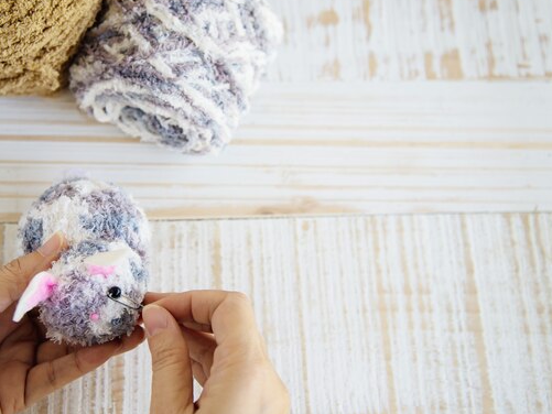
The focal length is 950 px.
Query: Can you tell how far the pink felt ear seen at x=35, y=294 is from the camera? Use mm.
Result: 517
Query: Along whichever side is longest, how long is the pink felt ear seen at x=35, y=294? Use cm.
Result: 3.3
